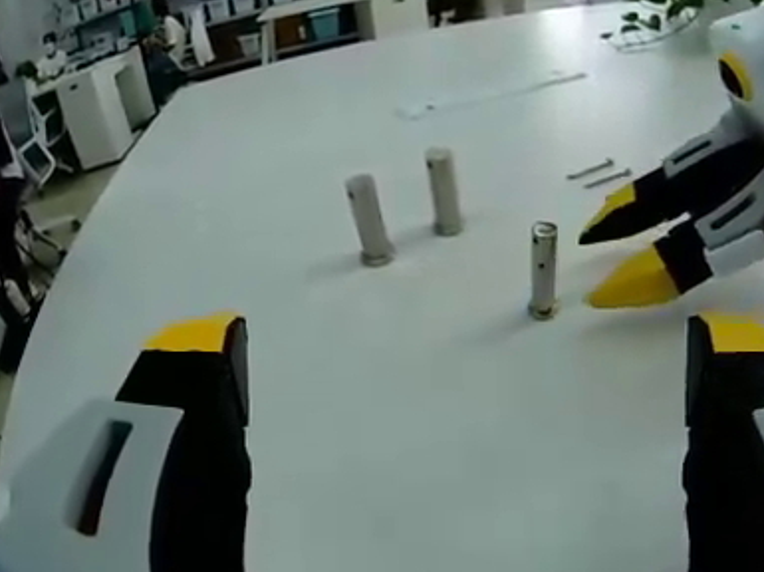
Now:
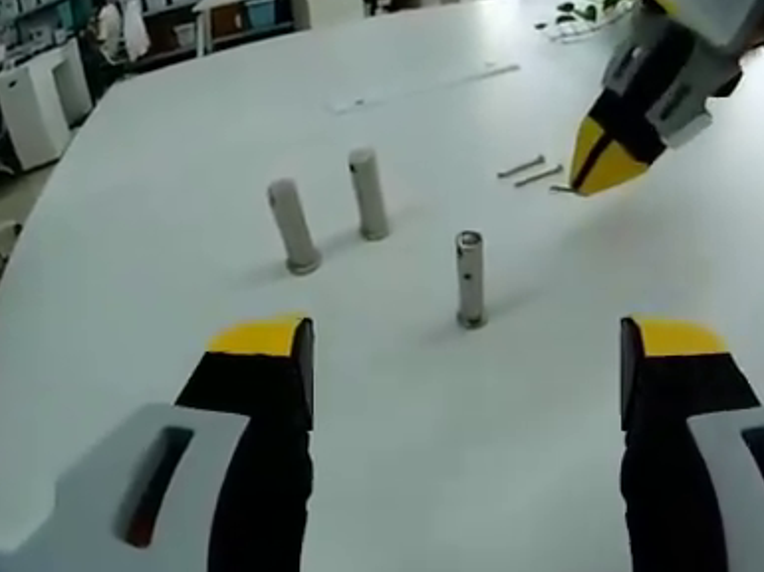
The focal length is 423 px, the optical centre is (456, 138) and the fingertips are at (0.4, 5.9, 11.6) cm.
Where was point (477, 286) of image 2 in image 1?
[549, 277]
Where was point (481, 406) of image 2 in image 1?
[549, 394]
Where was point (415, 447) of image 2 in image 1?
[481, 434]
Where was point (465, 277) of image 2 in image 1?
[539, 266]
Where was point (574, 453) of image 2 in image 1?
[639, 445]
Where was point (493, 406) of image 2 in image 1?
[561, 395]
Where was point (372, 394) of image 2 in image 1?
[440, 381]
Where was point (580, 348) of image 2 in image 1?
[652, 342]
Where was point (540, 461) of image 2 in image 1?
[605, 452]
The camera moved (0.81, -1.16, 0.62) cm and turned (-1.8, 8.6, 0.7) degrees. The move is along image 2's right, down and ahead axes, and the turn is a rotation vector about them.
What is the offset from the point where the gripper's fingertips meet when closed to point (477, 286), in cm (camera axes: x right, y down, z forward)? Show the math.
Same point in image 1: (549, 277)
Lens distortion: small
With the camera's turn undone = (549, 277) rotated by (1.8, -8.6, -0.7) degrees = (485, 259)
Disparity in y = 259 - 286 = -27 px
Pixels from centre = 259 - 138 = 121 px
Depth = (focal length * move down - pixels from centre * move ahead) / disparity = (423 * (-1.16) - 121 * 0.62) / (-27) = (-490.68 - 75.02) / (-27) = -565.7 / (-27) = 21.0 cm
Right of the camera ≈ 1.1 cm
Down from the camera ≈ 7.7 cm
Offset = (right, down, depth) - fingertips = (1.1, 7.7, 21.0) - (0.4, 5.9, 11.6) = (0.7, 1.8, 9.4) cm
Between the fingers? no
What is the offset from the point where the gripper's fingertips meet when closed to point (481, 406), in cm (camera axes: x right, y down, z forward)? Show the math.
Same point in image 1: (549, 394)
Lens distortion: large, but it has little effect on this depth
With the camera's turn undone = (549, 394) rotated by (1.8, -8.6, -0.7) degrees = (486, 370)
Disparity in y = 370 - 406 = -36 px
Pixels from centre = 370 - 138 = 232 px
Depth = (focal length * move down - pixels from centre * move ahead) / disparity = (423 * (-1.16) - 232 * 0.62) / (-36) = (-490.68 - 143.84) / (-36) = -634.52 / (-36) = 17.6 cm
Right of the camera ≈ 1.2 cm
Down from the camera ≈ 13.0 cm
Offset = (right, down, depth) - fingertips = (1.2, 13.0, 17.6) - (0.4, 5.9, 11.6) = (0.8, 7.1, 6.0) cm
Between the fingers? no
